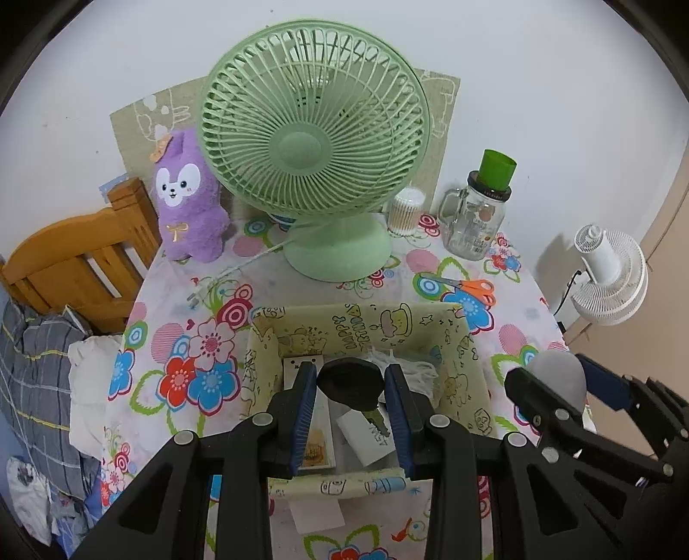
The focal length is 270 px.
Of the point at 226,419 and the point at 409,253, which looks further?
the point at 409,253

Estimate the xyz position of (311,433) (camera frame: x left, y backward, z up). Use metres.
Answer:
(0.035, -0.228, -0.126)

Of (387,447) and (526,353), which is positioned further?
(526,353)

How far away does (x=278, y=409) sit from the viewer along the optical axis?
82 mm

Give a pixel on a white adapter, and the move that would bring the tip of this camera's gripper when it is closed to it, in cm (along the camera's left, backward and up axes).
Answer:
[366, 435], offset (-1.8, -9.2, -9.0)

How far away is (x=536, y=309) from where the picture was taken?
366 millimetres

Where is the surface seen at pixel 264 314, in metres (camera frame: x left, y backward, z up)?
(0.074, -0.228, -0.012)

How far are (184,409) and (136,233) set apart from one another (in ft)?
1.228

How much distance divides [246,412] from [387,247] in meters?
0.327

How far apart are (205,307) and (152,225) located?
24.4 cm

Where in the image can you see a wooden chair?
(78, 259)

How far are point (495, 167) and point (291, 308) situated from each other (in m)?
0.327

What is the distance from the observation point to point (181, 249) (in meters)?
0.367

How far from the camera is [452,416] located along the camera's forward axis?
227mm

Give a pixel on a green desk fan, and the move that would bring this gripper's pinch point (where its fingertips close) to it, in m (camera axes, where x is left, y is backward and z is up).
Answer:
(315, 142), offset (0.026, -0.049, 0.159)

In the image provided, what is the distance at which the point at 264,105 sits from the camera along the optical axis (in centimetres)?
15.3

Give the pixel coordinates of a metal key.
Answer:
(350, 382)

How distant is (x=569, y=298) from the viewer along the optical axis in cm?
57.2

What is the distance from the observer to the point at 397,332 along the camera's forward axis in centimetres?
26.2

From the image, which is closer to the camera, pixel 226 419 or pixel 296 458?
pixel 296 458

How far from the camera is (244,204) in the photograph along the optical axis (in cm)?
44.7

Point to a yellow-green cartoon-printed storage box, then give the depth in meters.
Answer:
(366, 321), 0.247 meters
